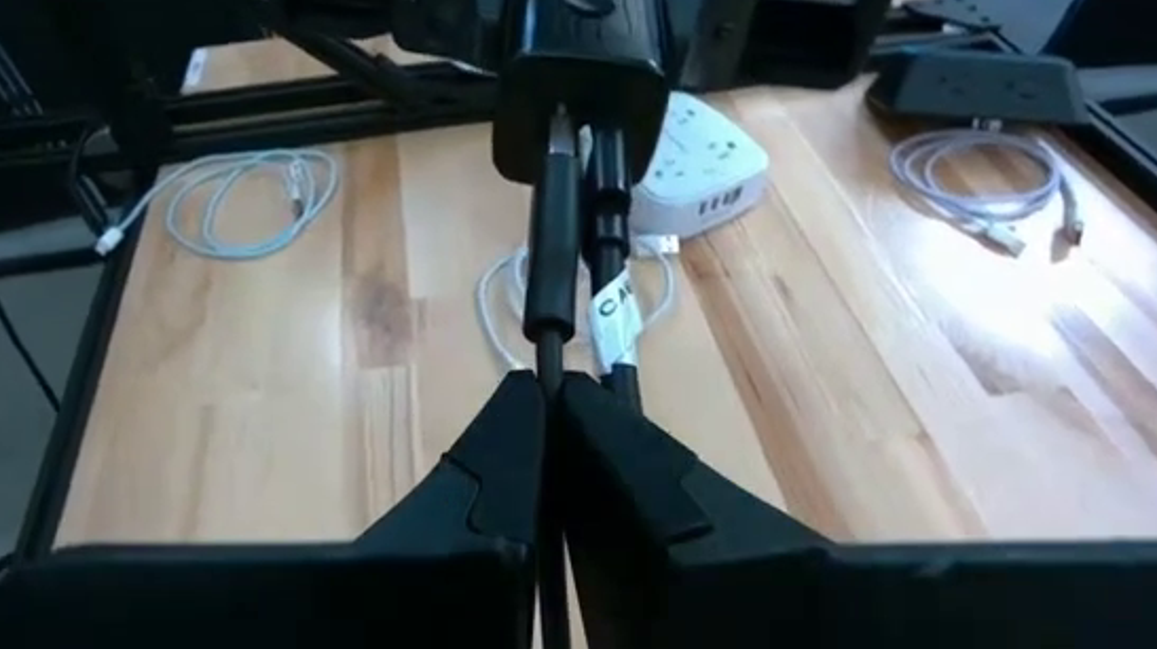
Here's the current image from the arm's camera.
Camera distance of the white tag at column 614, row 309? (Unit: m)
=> 0.108 m.
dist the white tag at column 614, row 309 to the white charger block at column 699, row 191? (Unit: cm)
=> Roughly 37.2 cm in a straight line.
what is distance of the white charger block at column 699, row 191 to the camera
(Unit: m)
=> 0.456 m.
